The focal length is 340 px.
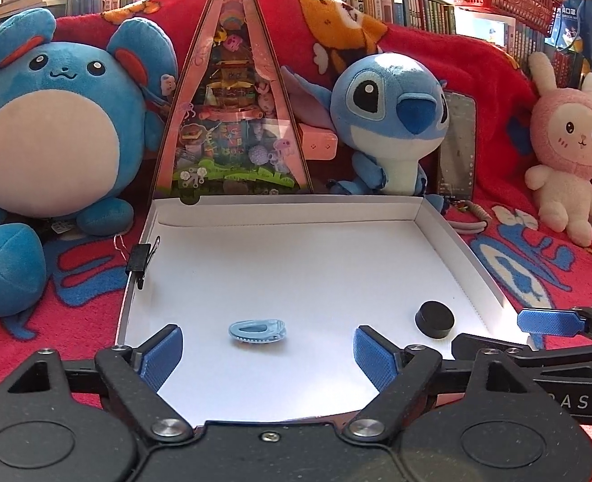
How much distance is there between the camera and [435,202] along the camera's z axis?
0.39 metres

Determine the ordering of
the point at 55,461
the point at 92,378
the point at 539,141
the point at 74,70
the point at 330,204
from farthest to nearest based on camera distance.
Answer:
the point at 539,141 > the point at 330,204 > the point at 74,70 > the point at 92,378 > the point at 55,461

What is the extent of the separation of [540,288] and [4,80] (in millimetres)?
599

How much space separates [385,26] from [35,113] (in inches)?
16.80

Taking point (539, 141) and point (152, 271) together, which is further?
point (539, 141)

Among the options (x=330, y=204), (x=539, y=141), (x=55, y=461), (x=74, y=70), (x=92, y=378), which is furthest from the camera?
(x=539, y=141)

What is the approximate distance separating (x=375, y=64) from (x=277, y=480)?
361 mm

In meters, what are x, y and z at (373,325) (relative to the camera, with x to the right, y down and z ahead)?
(0.062, 0.067, 0.259)

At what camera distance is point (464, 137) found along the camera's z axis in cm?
44.4

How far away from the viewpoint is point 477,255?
1.154 ft

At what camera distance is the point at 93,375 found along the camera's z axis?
0.262 feet

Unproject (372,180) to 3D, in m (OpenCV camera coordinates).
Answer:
(0.085, -0.067, 0.365)

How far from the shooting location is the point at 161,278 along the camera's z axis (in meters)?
0.27

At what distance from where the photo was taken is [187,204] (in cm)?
32.3

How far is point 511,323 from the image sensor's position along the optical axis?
24.0cm

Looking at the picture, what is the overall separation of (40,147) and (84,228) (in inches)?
4.09

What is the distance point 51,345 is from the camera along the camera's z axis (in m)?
0.19

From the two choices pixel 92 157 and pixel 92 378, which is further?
pixel 92 157

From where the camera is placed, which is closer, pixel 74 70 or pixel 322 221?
pixel 74 70

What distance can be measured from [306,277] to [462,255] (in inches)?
6.36

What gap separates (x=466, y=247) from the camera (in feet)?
1.01

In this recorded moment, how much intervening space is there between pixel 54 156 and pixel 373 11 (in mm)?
457

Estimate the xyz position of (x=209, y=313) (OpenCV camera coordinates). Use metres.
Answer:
(-0.065, 0.055, 0.246)
